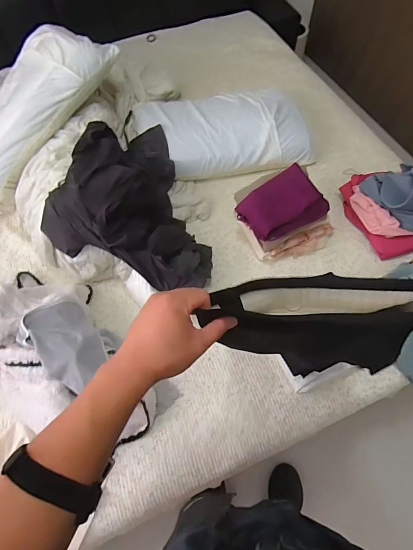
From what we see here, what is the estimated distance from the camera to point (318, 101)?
1.418m

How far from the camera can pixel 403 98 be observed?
1943 mm

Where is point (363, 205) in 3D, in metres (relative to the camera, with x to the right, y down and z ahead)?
(0.524, -0.231, 1.097)

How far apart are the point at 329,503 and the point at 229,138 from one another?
1.469 metres

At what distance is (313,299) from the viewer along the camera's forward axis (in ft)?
1.316

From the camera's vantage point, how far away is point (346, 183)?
3.857 feet

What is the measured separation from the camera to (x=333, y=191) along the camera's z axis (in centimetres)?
122.7

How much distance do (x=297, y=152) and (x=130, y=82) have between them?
0.763 metres

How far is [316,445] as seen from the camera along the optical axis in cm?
135.1

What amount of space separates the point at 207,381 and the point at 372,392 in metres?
0.460

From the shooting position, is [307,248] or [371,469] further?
[371,469]

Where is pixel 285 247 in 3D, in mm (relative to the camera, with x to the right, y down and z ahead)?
(255, -88, 1064)

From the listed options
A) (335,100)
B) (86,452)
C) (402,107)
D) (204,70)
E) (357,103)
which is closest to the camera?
(86,452)

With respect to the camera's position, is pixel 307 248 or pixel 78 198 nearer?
pixel 78 198

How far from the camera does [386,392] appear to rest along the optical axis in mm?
922

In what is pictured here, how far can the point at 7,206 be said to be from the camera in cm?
116.6

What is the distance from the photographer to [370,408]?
139.0 centimetres

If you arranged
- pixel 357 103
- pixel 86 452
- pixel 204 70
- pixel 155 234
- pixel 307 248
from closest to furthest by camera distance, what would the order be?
pixel 86 452 < pixel 155 234 < pixel 307 248 < pixel 204 70 < pixel 357 103

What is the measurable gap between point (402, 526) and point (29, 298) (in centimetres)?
152.4

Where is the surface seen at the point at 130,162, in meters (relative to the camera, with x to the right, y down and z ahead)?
(-0.273, -0.407, 1.185)

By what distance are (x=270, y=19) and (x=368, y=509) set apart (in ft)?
7.918

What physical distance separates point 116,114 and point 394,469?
70.66 inches

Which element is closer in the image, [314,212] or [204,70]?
[314,212]
